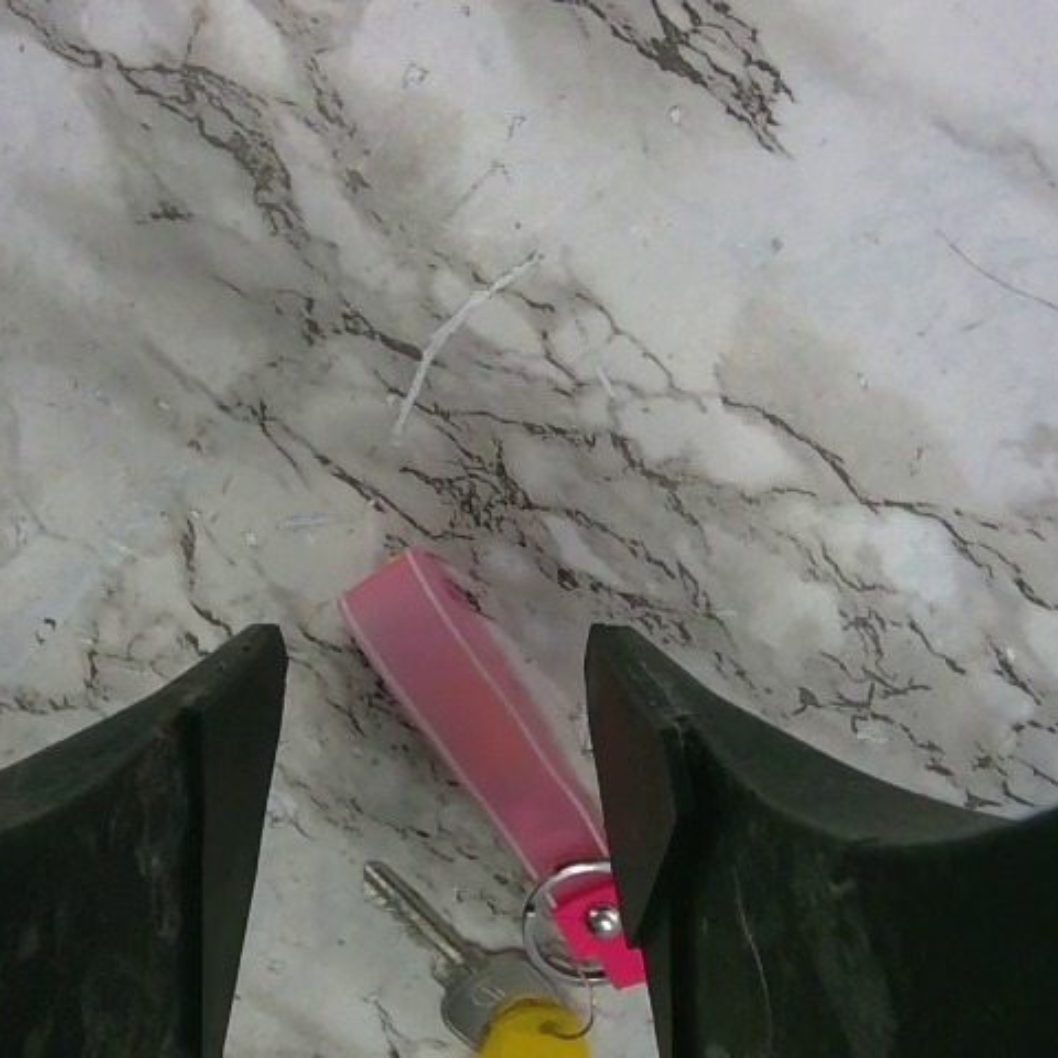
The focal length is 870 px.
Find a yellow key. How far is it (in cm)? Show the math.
Pixel: (525, 1023)
Endpoints: (490, 1029), (578, 1029)
Apparent size = 578 - 490 = 88 px
Real size ≈ 1.9 cm
Depth = focal length * real size / apparent size = 870 * 1.9 / 88 = 18.8 cm
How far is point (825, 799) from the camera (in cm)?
7.5
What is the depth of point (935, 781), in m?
0.18
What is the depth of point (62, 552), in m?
0.18
